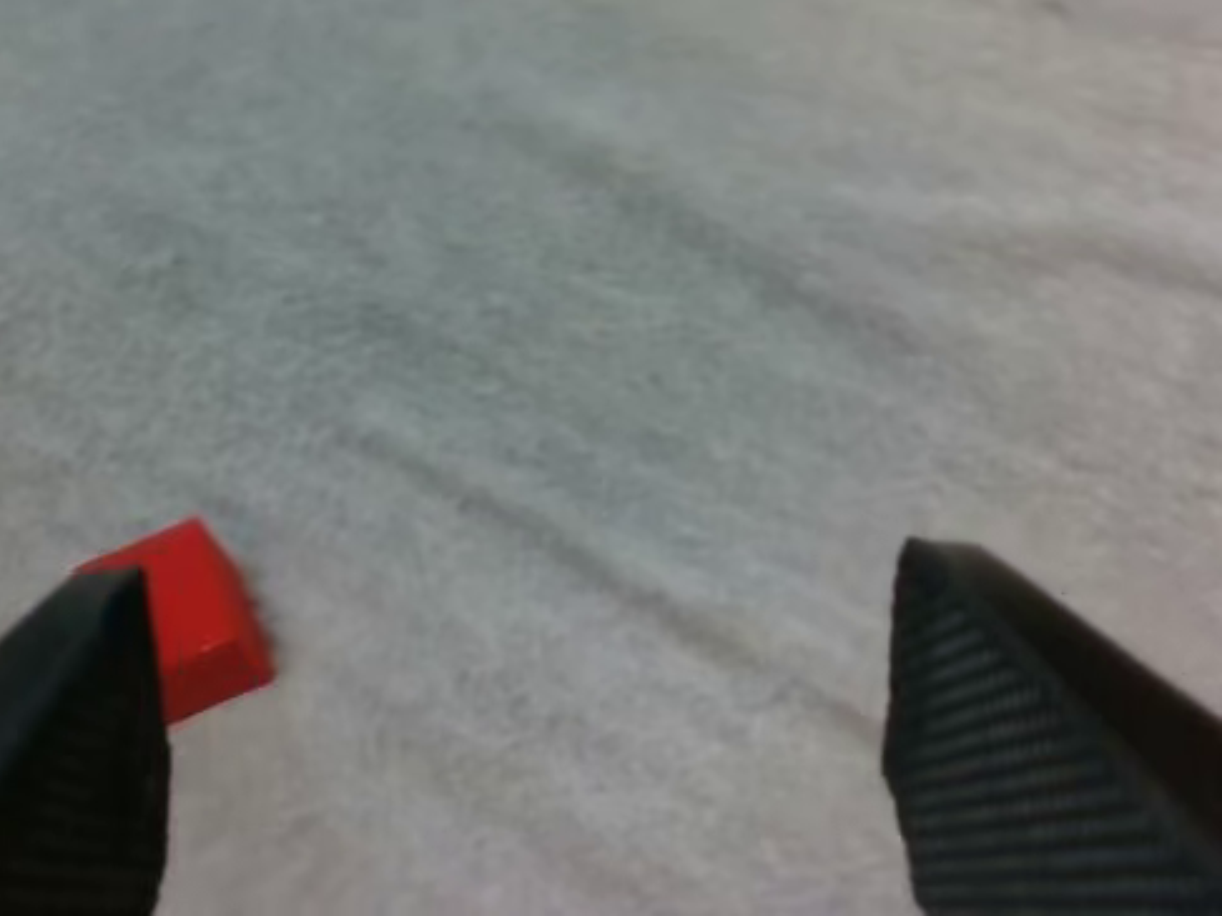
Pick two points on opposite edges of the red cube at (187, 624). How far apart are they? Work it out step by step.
True size ≈ 5.1 cm
Opposite edges: (144, 537), (226, 701)
Size in the image = √((226 − 144)² + (701 − 537)²) = 183 px
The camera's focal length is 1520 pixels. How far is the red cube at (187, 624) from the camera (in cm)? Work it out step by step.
Distance = focal length × true size / size in the image = 1520 × 5.1 / 183 = 42.4 cm
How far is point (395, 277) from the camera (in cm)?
50.1
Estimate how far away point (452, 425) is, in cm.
46.9
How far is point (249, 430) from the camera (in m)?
0.480
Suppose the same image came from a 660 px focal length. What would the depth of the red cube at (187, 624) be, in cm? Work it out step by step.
Distance = focal length × true size / size in the image = 660 × 5.1 / 183 = 18.4 cm
